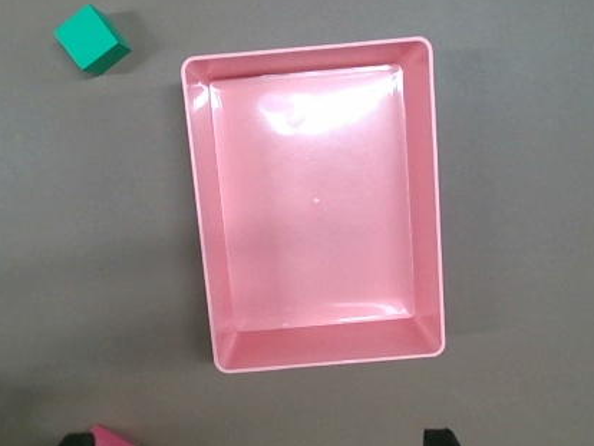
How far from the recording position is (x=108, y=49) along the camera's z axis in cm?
57.8

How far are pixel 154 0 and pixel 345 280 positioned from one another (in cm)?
38.3

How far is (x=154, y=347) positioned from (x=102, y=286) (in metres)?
0.10

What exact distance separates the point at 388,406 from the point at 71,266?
42.3 cm

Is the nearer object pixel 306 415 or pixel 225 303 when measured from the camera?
pixel 225 303

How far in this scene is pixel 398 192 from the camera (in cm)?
64.4

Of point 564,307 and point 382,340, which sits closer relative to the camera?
point 382,340

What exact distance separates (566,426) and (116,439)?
0.56 meters

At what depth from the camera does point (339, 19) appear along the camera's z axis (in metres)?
0.62

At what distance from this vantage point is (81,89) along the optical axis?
63.2 cm

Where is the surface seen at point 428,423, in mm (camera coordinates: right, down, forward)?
(165, 252, 688)

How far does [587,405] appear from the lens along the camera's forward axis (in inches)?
26.85

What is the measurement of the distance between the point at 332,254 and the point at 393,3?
290 millimetres

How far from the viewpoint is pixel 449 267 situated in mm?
658

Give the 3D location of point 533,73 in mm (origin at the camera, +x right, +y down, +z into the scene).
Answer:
(265, -167, 624)

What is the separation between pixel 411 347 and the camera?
0.58 metres

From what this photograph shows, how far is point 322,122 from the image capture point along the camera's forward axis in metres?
0.63

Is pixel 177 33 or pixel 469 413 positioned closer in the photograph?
pixel 177 33

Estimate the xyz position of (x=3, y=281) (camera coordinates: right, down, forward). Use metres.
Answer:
(-0.354, 0.071, 0.666)

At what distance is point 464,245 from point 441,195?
0.218 feet

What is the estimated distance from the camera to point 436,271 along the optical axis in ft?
1.88
